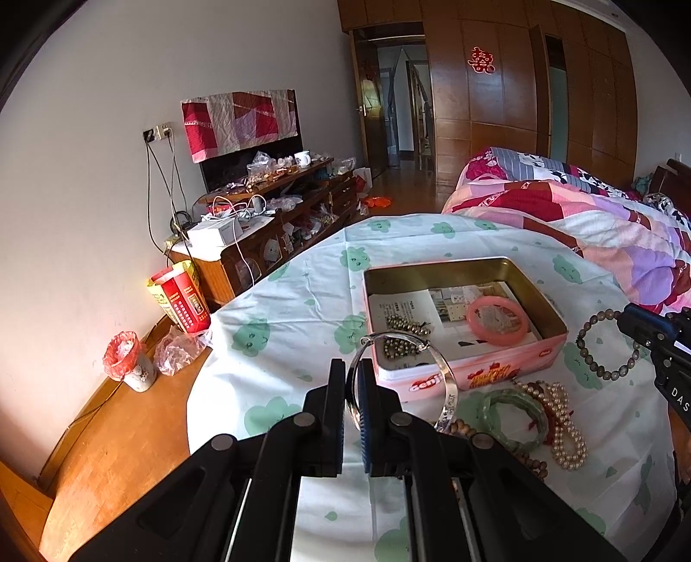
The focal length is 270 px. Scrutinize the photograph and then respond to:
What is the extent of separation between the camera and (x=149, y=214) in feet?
3.358

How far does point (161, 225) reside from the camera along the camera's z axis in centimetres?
110.4

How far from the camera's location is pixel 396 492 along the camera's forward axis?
0.151m

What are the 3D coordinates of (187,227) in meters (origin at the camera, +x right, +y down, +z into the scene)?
(-0.858, -0.372, 1.194)

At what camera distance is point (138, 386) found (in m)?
0.900

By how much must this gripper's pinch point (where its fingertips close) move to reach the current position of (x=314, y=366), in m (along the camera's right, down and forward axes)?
(-0.033, 0.034, 0.129)

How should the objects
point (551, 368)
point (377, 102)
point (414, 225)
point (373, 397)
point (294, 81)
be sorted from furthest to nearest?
point (377, 102) → point (294, 81) → point (414, 225) → point (551, 368) → point (373, 397)

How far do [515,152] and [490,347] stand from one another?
6.249 ft

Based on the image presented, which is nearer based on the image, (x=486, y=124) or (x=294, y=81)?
(x=294, y=81)

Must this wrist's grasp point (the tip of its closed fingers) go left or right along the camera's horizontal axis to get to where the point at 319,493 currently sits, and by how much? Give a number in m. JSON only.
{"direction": "left", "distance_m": 0.021}

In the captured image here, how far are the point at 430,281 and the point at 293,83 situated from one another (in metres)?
2.238

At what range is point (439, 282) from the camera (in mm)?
333

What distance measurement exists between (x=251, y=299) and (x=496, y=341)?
314 mm

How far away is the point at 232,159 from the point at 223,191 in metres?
0.223

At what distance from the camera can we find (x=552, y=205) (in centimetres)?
63.9

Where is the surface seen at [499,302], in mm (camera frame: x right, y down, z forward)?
(192, 6, 299)

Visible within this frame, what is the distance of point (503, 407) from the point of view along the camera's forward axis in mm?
197

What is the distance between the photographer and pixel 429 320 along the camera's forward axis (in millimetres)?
296

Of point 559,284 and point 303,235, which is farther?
point 303,235

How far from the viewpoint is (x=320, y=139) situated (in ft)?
7.054

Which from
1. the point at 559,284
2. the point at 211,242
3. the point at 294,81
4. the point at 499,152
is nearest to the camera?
the point at 559,284

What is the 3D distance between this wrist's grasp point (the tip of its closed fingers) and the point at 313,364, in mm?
140

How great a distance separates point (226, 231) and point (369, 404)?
43.00 inches

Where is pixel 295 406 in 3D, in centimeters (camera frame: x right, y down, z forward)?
(-4.6, 9.5, 21.5)

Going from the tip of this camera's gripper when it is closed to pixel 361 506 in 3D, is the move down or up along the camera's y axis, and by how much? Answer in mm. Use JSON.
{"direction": "down", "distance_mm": 110}

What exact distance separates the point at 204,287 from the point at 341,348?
1.202 metres

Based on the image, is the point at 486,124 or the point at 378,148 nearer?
the point at 486,124
